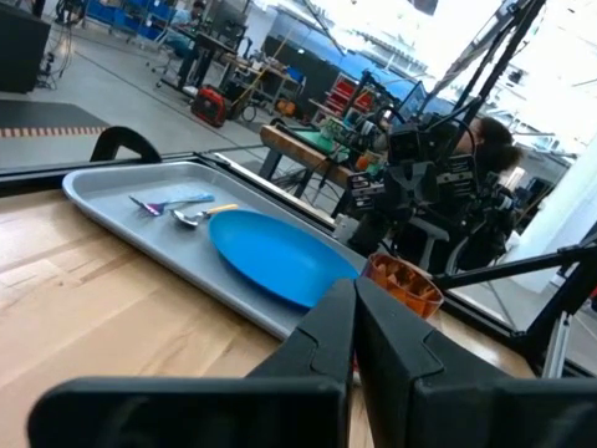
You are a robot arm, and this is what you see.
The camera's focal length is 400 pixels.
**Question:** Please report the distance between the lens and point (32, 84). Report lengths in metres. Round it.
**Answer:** 3.3 m

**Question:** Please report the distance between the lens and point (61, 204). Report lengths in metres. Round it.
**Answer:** 0.5 m

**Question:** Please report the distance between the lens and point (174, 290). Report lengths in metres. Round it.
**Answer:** 0.4 m

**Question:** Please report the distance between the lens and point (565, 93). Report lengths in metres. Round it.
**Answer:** 4.5 m

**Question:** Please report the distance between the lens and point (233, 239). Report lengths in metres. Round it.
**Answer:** 0.6 m

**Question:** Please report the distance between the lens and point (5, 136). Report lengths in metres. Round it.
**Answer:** 2.5 m

